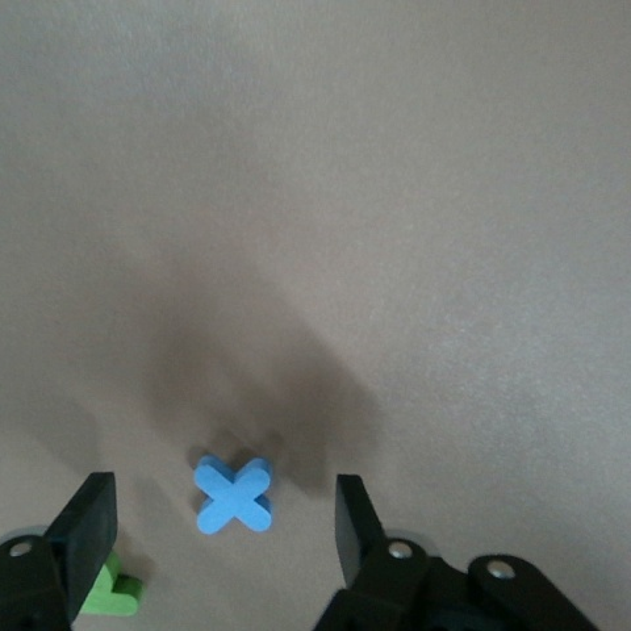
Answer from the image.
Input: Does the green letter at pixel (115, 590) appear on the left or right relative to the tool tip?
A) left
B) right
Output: A) left
